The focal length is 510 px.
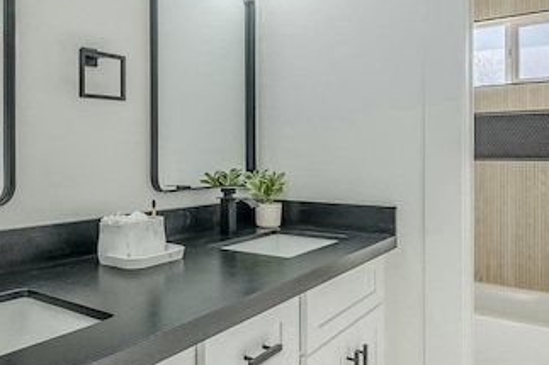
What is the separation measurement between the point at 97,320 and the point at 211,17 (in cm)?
145

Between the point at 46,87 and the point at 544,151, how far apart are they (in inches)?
132

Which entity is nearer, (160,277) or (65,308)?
(65,308)

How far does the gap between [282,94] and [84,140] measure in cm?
108

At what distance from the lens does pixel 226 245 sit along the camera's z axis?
1.79 metres

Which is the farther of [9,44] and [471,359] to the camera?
[471,359]

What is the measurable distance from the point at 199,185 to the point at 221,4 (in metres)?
0.79

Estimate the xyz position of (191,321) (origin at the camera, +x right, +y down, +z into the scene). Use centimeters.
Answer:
(-16, 25, 93)

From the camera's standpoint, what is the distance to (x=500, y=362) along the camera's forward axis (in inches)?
116

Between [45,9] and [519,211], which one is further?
[519,211]

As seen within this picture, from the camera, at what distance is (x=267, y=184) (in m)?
2.16

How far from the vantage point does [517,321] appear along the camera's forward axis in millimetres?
2979

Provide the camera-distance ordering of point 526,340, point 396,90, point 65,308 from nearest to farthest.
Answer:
point 65,308, point 396,90, point 526,340

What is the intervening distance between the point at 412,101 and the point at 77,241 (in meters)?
1.34

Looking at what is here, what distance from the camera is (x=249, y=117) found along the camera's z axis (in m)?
2.33

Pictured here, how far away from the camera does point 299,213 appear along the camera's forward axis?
89.3 inches

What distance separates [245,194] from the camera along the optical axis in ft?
7.18

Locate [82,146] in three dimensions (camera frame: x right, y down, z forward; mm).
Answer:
(-586, -108, 1466)

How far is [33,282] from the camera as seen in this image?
116cm

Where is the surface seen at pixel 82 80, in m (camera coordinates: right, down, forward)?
(-0.58, -0.31, 1.43)

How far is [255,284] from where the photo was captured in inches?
48.2

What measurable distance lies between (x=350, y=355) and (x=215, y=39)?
51.0 inches

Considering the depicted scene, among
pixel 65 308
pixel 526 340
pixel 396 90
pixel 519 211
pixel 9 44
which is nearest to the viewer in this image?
pixel 65 308
